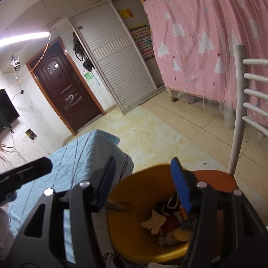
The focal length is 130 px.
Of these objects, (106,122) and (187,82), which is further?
(106,122)

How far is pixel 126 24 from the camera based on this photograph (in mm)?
1541

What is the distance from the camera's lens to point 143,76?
2.029 meters

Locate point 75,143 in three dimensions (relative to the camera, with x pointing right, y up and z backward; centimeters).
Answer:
(-17.6, -3.1, -35.1)

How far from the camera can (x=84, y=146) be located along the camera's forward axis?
309 millimetres

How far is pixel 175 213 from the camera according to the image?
0.337 meters

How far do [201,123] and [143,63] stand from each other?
1.424 metres

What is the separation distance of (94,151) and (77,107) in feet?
8.484

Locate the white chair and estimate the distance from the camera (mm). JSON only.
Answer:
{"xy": [240, 103], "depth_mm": 218}

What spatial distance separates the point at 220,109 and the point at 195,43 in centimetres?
66.5

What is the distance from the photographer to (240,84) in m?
0.194

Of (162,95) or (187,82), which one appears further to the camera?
(162,95)

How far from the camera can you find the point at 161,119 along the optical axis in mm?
1595

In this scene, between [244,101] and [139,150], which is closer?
[244,101]

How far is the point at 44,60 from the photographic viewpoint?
1833 millimetres

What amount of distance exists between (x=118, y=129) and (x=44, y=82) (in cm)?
194.8

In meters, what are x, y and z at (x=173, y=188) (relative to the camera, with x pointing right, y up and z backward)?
(0.115, -0.161, -0.338)

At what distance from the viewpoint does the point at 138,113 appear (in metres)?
2.021
